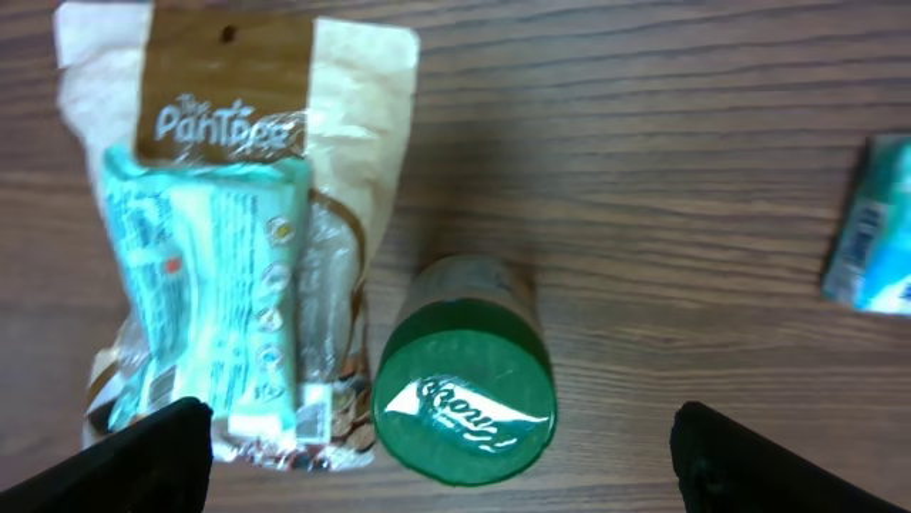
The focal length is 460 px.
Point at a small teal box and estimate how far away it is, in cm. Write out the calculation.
Location: (870, 227)
Opposite edges: (865, 141), (865, 311)
Size in pixels = 311 - 141 = 170 px
Physical size ≈ 7.5 cm
Distance = focal length × physical size / size in pixels = 460 × 7.5 / 170 = 20.3 cm
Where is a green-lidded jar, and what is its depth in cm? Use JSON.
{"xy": [463, 392], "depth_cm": 15.4}
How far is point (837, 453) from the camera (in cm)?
25.1
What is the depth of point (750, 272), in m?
0.224
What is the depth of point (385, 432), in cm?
16.0
